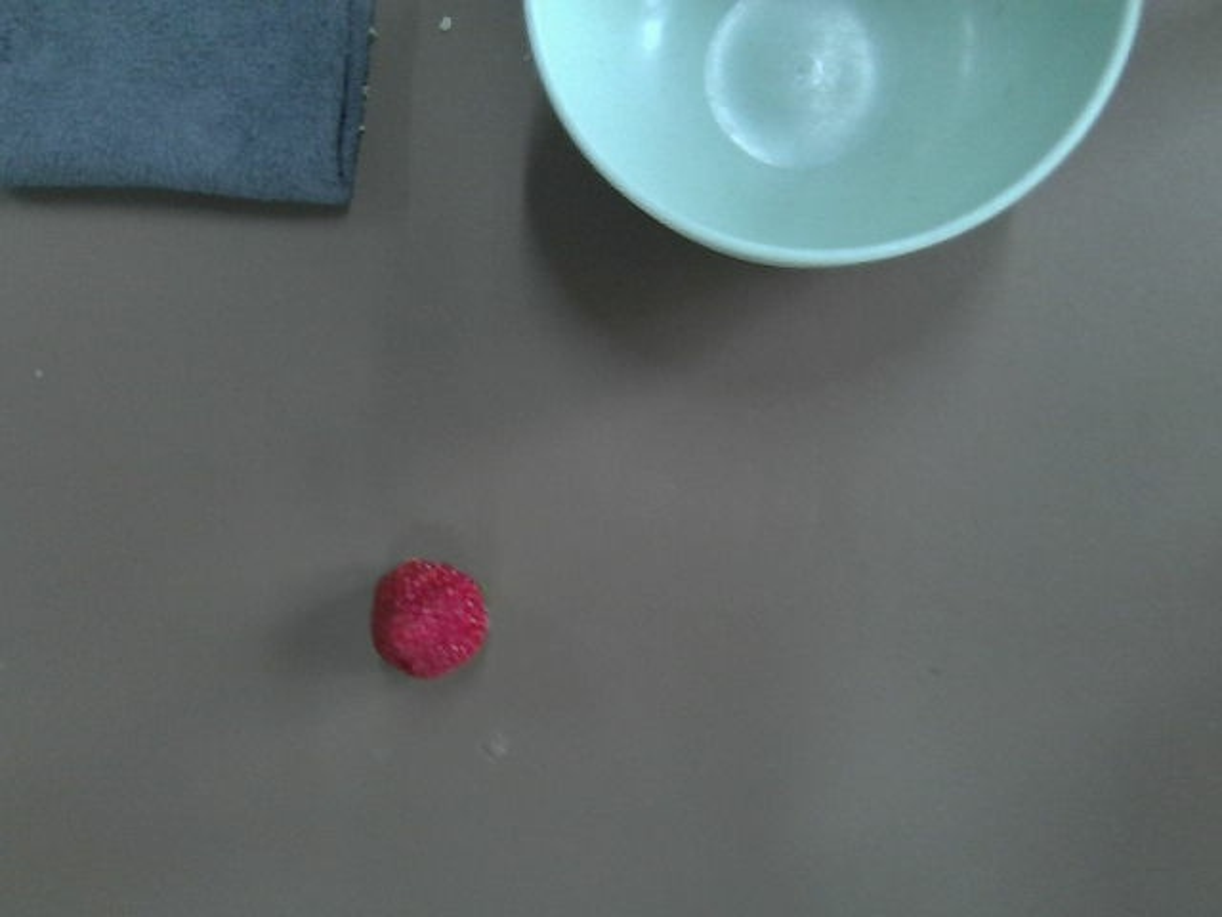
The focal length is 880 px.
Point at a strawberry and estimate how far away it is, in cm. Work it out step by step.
Location: (430, 619)
Endpoints: (372, 610), (485, 629)
Apparent size = √((485 - 372)² + (629 - 610)²) = 115 px
True size ≈ 3.1 cm
Distance from the camera = focal length · true size / apparent size = 880 · 3.1 / 115 = 23.7 cm
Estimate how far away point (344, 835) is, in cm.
26.1
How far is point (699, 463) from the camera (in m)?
0.253
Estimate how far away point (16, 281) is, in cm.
27.7
